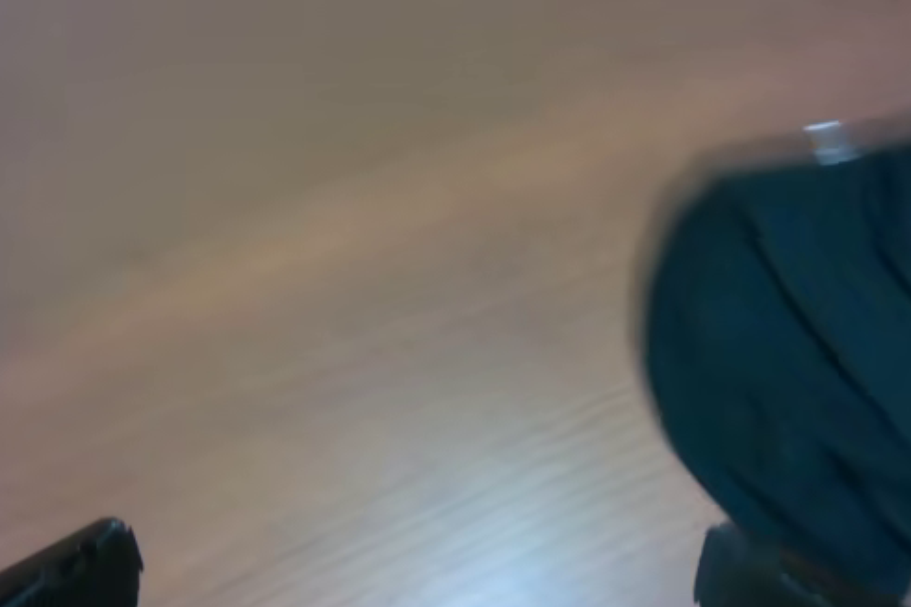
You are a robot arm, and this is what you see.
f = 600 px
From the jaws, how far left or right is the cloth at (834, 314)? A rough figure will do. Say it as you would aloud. right two hundred thirty-nine millimetres
